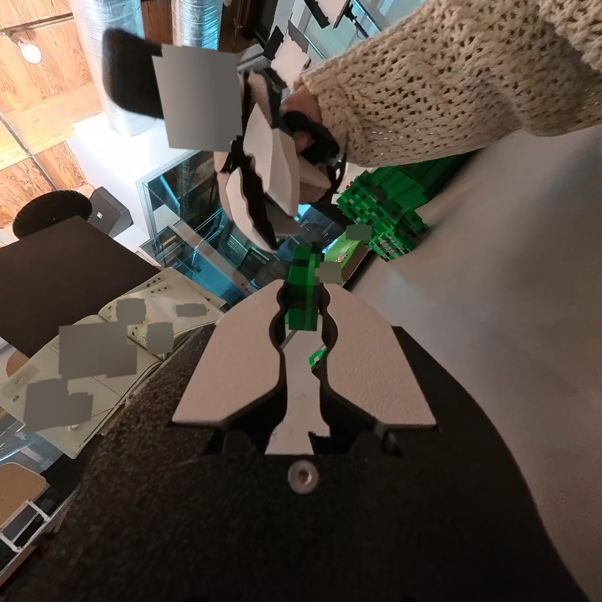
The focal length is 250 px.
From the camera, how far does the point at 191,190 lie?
495.9cm

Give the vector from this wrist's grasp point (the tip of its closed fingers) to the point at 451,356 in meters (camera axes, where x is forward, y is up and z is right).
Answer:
(0.051, -0.052, 0.115)

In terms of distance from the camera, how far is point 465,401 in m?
0.07

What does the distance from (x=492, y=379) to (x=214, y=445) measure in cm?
17.0

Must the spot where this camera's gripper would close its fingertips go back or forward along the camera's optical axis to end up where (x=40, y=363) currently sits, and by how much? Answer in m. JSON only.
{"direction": "forward", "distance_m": 0.299}

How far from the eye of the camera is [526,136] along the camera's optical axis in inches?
15.57

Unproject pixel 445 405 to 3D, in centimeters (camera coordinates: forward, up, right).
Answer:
(6.7, -2.8, 3.8)

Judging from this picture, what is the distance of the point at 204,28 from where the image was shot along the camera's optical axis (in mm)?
2284

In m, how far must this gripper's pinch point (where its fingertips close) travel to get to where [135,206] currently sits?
3.78

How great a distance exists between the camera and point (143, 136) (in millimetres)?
2715

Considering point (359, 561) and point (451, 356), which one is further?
point (451, 356)

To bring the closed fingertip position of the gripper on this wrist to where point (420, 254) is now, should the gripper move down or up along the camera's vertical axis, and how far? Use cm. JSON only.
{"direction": "up", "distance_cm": 6.1}

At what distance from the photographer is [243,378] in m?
0.07

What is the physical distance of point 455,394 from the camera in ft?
0.23

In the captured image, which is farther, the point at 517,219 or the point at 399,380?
the point at 517,219

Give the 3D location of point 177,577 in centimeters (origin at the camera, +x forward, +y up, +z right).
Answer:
(3.8, -4.2, -1.9)

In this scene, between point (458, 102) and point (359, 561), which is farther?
point (458, 102)

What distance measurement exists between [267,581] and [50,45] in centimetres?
375.5

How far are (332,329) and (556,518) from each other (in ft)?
0.37

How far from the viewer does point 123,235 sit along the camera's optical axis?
3.64m

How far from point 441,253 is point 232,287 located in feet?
13.85

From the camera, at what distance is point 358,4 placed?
295.3 centimetres

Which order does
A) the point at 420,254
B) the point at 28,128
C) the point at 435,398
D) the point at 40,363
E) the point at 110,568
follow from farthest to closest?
the point at 28,128 → the point at 40,363 → the point at 420,254 → the point at 435,398 → the point at 110,568

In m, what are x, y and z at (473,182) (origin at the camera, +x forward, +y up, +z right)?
(0.428, 0.202, 0.293)

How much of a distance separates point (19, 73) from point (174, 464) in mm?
3694

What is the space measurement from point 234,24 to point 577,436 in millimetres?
4749

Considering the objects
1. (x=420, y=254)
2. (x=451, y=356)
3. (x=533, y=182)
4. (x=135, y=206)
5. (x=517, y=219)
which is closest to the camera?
(x=451, y=356)
